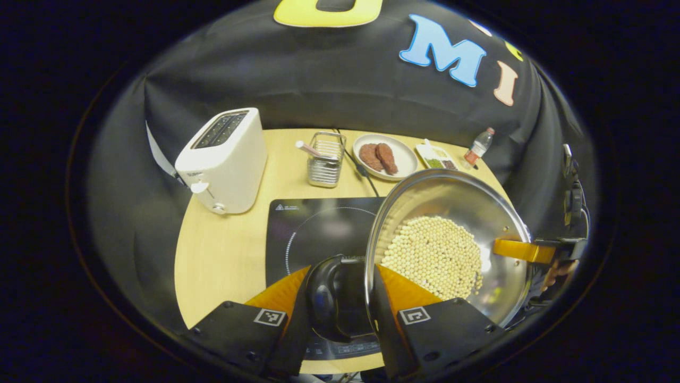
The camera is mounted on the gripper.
Q1. I need the actual distance from the spot at pixel (433,282) to the spot at pixel (254,167), not the on-screen one. Use inches. Format: JSON
A1. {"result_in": 15.6}

Q2. I need the actual distance from the spot at pixel (215,102) to the spot at pixel (407,96), not the on-screen one. Use inches. Format: JSON
A2. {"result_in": 25.9}

Q3. I need the actual distance from the spot at pixel (303,99) to the spot at pixel (285,146), not the on-screen one. Use inches. Format: JSON
A3. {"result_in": 7.2}

Q4. Give the depth of the spot at pixel (285,146) relative to the camera. Use inches. Format: JSON
A4. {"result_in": 19.2}

Q5. Where along the depth axis is the spot at pixel (303,99), counting from the camera in inches? Format: JSON
A5. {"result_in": 17.9}

